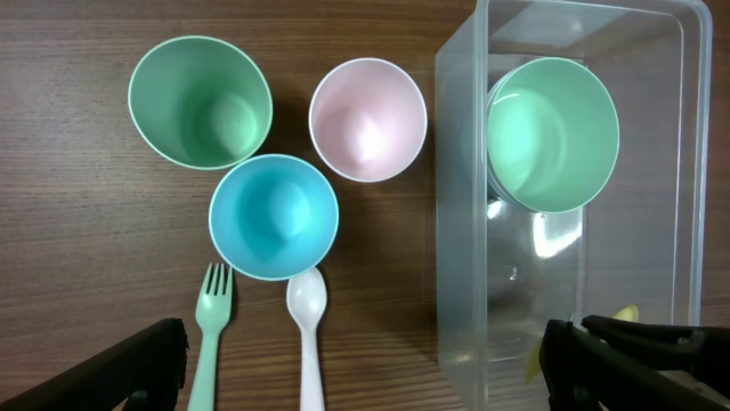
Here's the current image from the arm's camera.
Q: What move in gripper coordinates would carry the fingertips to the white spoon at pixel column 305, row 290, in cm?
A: Left 5.0 centimetres, down 12.5 centimetres, forward 17.4 centimetres
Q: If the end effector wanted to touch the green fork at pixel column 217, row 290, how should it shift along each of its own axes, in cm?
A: Left 11.7 centimetres, down 11.7 centimetres, forward 16.2 centimetres
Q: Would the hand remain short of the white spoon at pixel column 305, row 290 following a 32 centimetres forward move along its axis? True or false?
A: False
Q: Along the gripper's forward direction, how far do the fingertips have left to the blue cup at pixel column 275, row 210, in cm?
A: 19.7 centimetres
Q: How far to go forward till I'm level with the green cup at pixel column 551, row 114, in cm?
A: 26.1 centimetres
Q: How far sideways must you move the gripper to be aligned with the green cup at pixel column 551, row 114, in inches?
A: Right 6.5 inches
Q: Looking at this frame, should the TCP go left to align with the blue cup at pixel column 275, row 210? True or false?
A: True
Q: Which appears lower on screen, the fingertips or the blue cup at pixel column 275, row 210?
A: The fingertips
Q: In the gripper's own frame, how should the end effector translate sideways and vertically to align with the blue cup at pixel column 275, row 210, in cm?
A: Left 7.3 centimetres, down 6.3 centimetres
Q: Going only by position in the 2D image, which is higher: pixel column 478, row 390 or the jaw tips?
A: The jaw tips
